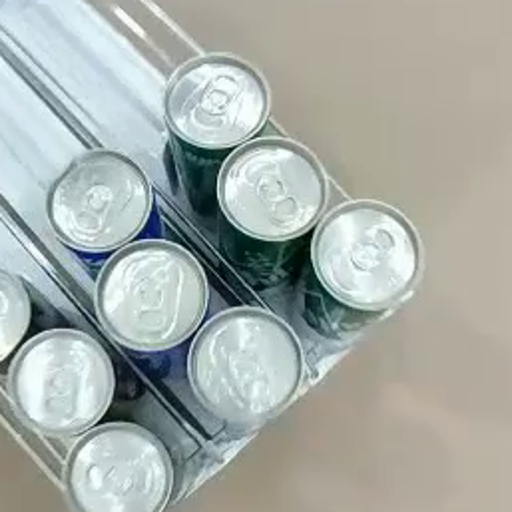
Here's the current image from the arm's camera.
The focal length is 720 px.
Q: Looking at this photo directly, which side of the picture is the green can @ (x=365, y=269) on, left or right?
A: right
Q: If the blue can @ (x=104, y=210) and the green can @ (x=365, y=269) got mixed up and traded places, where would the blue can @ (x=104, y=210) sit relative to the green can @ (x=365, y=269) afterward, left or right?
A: right
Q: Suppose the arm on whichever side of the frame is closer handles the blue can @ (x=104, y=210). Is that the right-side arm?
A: no
